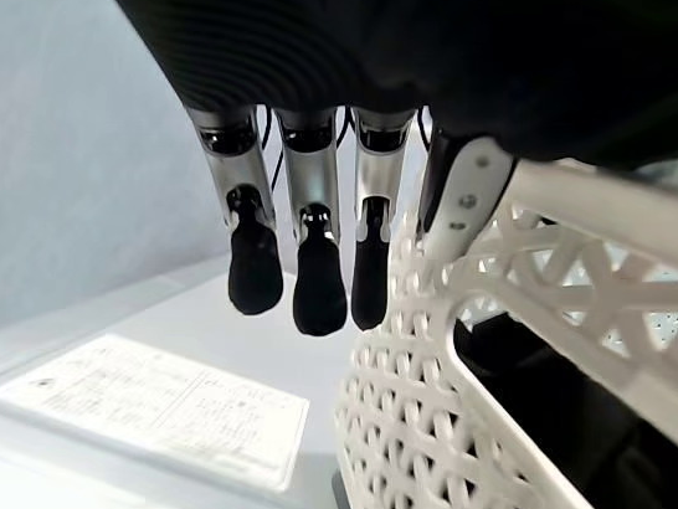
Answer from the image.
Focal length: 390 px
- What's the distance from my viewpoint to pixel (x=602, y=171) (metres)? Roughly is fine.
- 0.06 metres
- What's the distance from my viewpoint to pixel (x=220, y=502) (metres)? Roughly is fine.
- 0.16 metres
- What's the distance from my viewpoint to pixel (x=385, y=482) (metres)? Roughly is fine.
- 0.13 metres
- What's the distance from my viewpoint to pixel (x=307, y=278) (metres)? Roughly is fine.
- 0.12 metres
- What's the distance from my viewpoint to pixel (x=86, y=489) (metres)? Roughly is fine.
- 0.15 metres
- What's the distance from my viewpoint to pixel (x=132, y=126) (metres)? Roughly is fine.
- 0.58 metres
